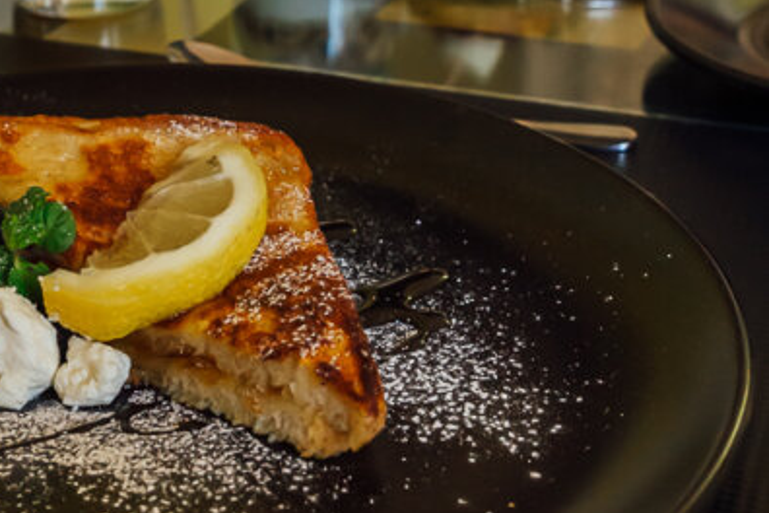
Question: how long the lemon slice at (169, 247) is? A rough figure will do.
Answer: 6 centimeters

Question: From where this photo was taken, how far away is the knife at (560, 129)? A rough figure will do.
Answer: 74 centimeters

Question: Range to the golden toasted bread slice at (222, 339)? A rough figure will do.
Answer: 61 centimeters

